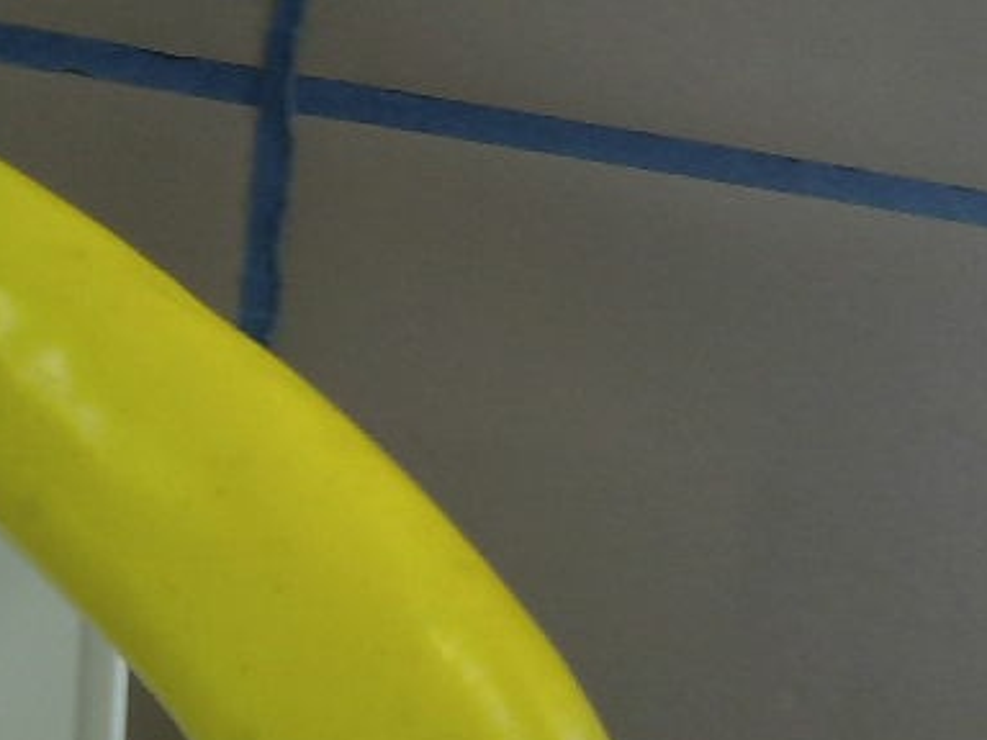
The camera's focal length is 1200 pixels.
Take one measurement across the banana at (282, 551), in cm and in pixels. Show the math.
Actual size ≈ 3.5 cm
Edge pixels: (133, 666), (394, 466)
Size in the image = √((394 - 133)² + (666 - 466)²) = 329 px
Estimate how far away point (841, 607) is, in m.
0.310
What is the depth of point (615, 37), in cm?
31.5
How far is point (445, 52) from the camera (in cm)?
30.5
